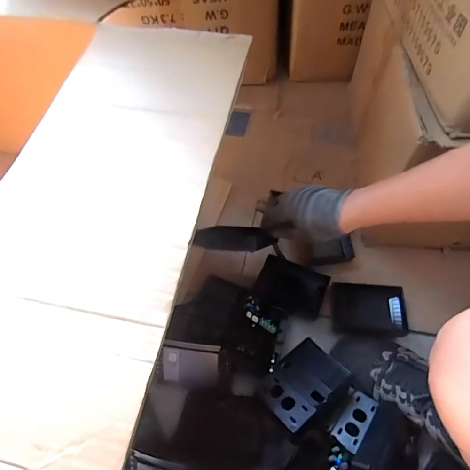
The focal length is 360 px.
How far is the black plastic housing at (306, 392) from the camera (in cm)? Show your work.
Edge pixels: (333, 358), (275, 416)
Actual size ~ 12.2 cm
Size in pixels = sqrt((333 - 275)**2 + (416 - 358)**2) = 82 px
Distance from the camera = focal length * actual size / size in pixels = 360 * 12.2 / 82 = 53.6 cm
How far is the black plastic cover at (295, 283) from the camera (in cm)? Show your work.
Edge pixels: (257, 277), (323, 299)
Actual size ~ 13.1 cm
Size in pixels = sqrt((323 - 257)**2 + (299 - 277)**2) = 70 px
Distance from the camera = focal length * actual size / size in pixels = 360 * 13.1 / 70 = 67.4 cm
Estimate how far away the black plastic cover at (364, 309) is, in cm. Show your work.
Edge pixels: (330, 307), (406, 312)
Actual size ~ 13.7 cm
Size in pixels = sqrt((406 - 330)**2 + (312 - 307)**2) = 76 px
Distance from the camera = focal length * actual size / size in pixels = 360 * 13.7 / 76 = 64.9 cm
